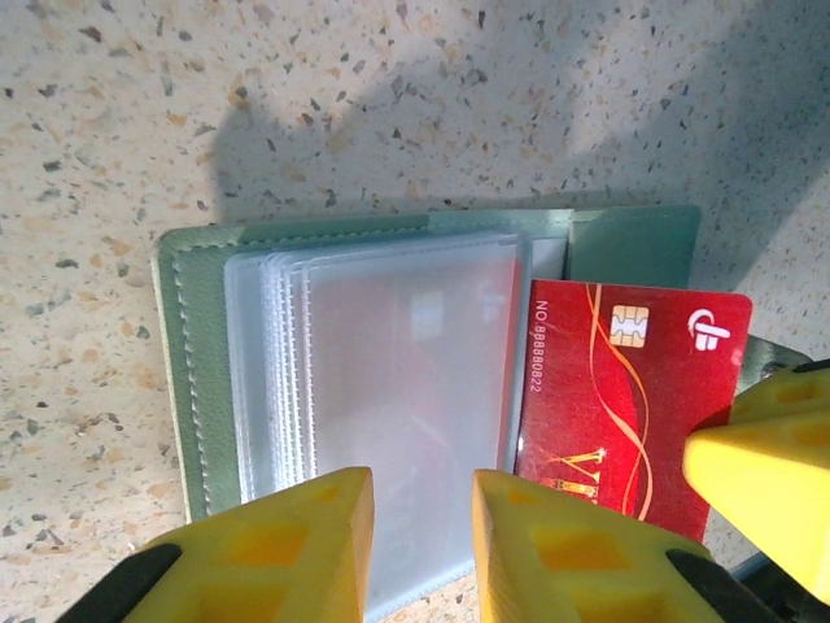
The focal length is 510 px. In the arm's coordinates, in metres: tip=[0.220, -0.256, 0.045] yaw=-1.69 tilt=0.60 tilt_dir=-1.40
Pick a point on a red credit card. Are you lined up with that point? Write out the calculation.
Red credit card: pixel (636, 366)
Going straight down, the gripper lands at: (351, 425)
Offset right in the picture: about 0.069 m
Offset up in the picture: about 0.008 m
Picture right, in the arm's axes = (cos(yaw), sin(yaw)) = (cos(-1.69), sin(-1.69)) = (-0.119, -0.993)
Picture up, in the arm's axes = (-sin(yaw), cos(yaw)) = (0.993, -0.119)
Move = offset right * picture right + offset up * picture up = 0.069 * (-0.119, -0.993) + 0.008 * (0.993, -0.119) = (0.000, -0.069) m
Goal = tip + move = (0.220, -0.256) + (0.000, -0.069) = (0.220, -0.325) m
Distance to move = sqrt(0.000^2 + (-0.069)^2) = 0.069 m
Lined up (within 0.02 m)? 0.069 >= 0.02, so no
